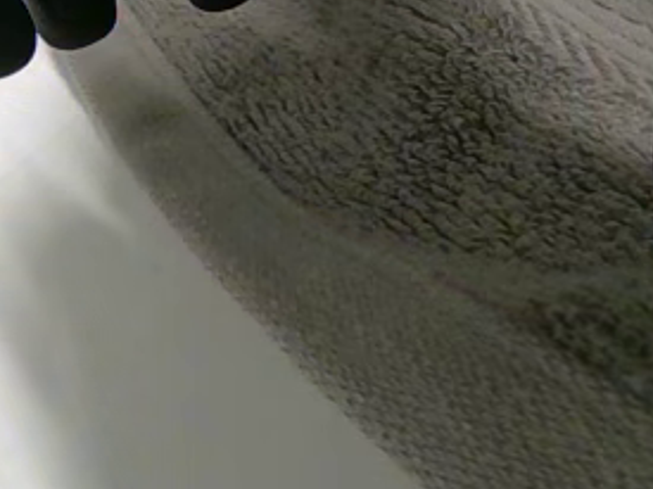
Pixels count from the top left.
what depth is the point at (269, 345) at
About 14 centimeters from the camera.
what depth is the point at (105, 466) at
About 14 centimeters from the camera.
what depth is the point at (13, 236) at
About 19 centimeters from the camera.
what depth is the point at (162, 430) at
About 14 centimeters from the camera.
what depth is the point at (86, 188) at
About 18 centimeters from the camera.
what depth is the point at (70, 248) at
About 18 centimeters from the camera.
